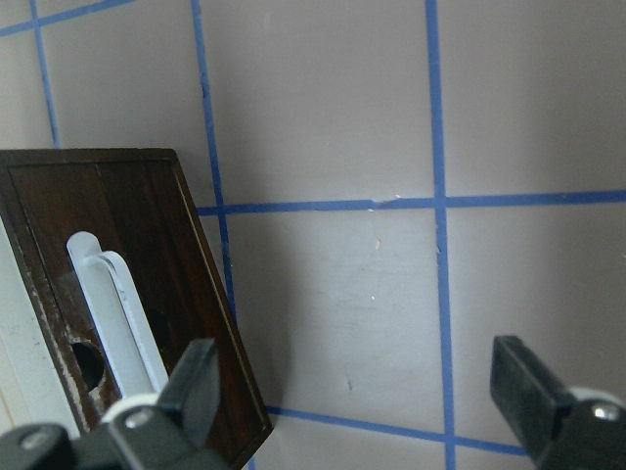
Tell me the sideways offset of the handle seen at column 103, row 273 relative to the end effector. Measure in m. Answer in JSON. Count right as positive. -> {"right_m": -0.192}
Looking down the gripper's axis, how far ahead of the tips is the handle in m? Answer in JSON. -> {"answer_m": 0.203}
